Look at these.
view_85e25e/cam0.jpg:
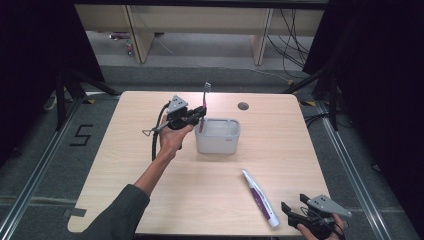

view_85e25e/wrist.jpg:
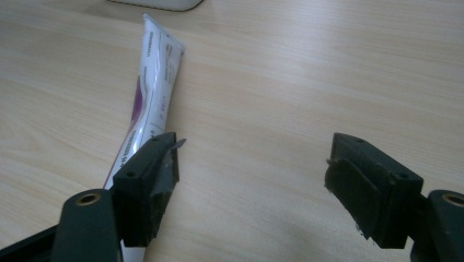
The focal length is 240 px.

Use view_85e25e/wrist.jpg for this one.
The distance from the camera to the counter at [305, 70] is 8.2 inches.
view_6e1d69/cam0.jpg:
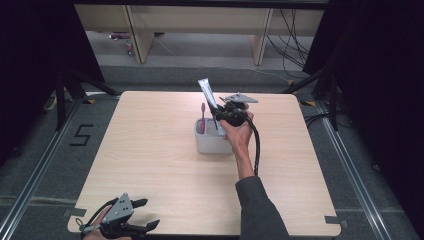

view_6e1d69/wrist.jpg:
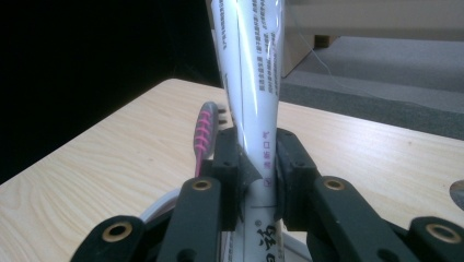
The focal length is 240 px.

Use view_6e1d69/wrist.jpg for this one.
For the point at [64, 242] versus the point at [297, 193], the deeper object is the point at [64, 242].
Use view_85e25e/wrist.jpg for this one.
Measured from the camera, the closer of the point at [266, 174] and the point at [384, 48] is the point at [266, 174].
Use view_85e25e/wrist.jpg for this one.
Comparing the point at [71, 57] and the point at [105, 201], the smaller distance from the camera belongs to the point at [105, 201].
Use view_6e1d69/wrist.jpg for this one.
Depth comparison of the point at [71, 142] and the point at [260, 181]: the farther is the point at [71, 142].
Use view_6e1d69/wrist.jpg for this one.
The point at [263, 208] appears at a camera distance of 3.3 inches.
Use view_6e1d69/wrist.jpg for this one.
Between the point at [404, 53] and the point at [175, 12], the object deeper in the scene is the point at [404, 53].
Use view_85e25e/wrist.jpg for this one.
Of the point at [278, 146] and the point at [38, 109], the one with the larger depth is the point at [38, 109].
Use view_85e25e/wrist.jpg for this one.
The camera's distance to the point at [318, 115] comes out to 7.0 inches.
